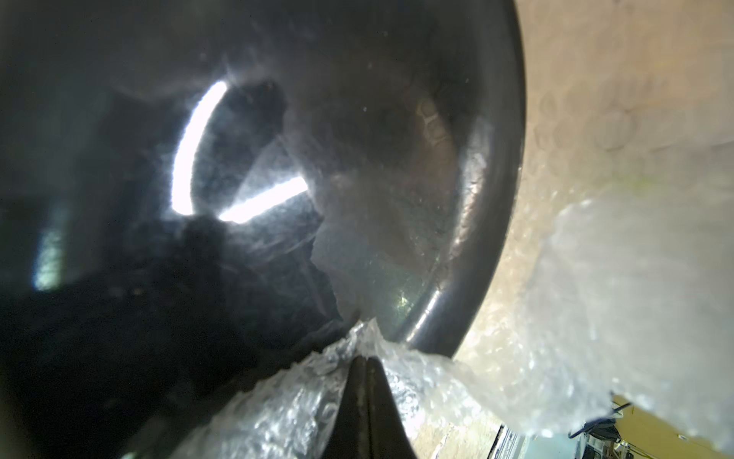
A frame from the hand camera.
nearer of pixel <216, 144> and pixel <321, 238>: pixel <216, 144>
pixel <303, 122> z-depth: 7.2cm
pixel <327, 307> camera range: 8.6cm
